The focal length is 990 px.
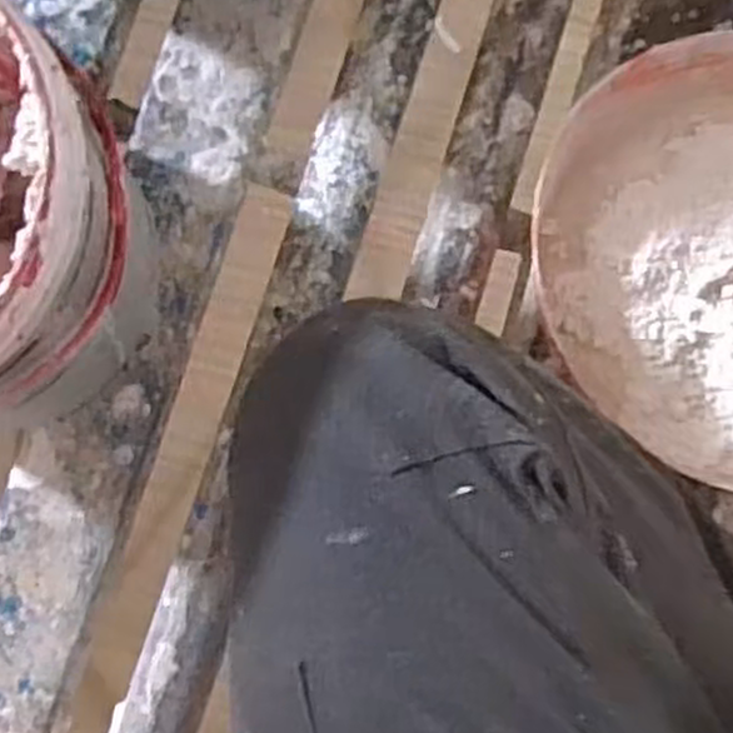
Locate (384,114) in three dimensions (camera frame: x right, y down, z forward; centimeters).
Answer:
(0.8, -13.3, 52.0)

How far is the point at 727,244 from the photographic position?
0.504 m

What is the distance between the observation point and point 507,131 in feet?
1.727

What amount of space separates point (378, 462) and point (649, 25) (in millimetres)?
315

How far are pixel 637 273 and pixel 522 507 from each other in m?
0.185

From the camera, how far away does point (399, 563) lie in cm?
35.9

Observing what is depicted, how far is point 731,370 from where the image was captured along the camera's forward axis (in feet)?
1.624

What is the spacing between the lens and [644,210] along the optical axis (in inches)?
19.85

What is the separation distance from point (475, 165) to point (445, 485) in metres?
0.219

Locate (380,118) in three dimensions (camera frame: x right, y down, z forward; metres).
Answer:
(0.006, -0.130, 0.519)

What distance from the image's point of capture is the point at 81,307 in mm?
393

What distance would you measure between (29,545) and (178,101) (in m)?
0.247

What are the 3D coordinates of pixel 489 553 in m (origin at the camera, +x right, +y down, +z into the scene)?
(0.042, 0.066, 0.358)

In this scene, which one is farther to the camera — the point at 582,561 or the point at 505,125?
the point at 505,125

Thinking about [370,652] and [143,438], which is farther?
[143,438]

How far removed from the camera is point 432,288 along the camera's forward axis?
20.37 inches

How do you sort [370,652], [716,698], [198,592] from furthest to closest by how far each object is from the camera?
[198,592]
[716,698]
[370,652]

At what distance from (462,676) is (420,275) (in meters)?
0.230

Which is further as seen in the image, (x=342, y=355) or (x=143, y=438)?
(x=143, y=438)

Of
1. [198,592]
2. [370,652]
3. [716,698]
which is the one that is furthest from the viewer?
[198,592]

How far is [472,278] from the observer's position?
51.9 centimetres

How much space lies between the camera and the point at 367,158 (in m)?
0.516

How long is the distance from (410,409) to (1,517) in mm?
252
